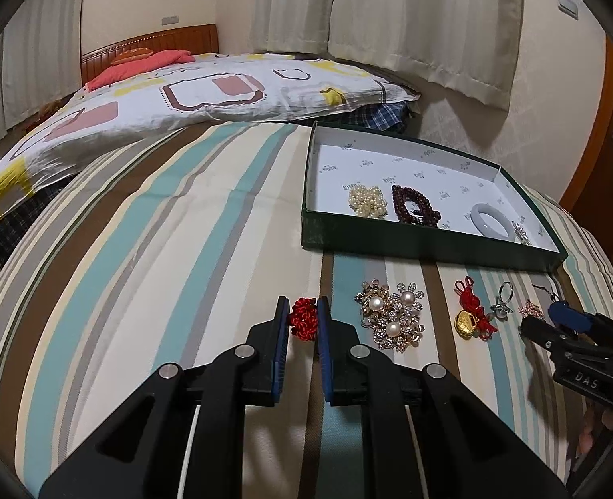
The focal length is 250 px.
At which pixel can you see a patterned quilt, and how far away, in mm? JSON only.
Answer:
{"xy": [184, 93], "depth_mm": 455}

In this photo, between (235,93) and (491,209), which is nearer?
(491,209)

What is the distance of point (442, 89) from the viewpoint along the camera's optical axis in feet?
2.35

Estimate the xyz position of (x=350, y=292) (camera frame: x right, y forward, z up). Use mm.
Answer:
(30, 167, -30)

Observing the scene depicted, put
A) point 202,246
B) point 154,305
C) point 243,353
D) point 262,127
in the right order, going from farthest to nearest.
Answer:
point 262,127 → point 202,246 → point 154,305 → point 243,353

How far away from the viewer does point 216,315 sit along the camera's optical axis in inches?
5.72

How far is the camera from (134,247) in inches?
6.82

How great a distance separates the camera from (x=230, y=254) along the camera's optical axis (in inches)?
7.12

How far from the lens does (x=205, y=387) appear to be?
0.05 m

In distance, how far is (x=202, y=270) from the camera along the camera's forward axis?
0.17 m

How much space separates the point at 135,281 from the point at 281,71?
787mm

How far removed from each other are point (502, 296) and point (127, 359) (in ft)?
0.98

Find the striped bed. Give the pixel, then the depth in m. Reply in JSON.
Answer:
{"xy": [164, 265], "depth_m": 0.166}

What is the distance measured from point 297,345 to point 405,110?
980 mm

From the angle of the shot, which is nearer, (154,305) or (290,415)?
(290,415)

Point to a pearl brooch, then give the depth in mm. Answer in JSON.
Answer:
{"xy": [391, 315], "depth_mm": 145}

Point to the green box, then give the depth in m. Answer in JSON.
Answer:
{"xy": [383, 241], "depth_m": 0.180}

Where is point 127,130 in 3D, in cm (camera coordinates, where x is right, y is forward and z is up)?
(-34.7, 34.1, 22.8)

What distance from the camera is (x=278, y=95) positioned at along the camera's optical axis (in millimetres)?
559

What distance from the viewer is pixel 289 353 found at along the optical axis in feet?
0.44

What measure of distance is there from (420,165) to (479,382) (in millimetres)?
301

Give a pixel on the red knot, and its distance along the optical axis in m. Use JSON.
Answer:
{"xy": [303, 323], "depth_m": 0.115}
